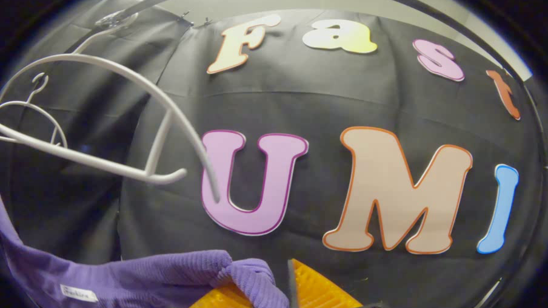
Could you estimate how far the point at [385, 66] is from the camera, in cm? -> 39.6 centimeters.
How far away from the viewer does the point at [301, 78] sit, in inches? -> 17.3 inches.
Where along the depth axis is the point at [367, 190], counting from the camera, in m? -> 0.319 meters.
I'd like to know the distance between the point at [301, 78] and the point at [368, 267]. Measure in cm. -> 49.7 centimeters.
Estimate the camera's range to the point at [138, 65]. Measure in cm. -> 52.6 centimeters.
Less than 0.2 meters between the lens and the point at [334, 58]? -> Nope.
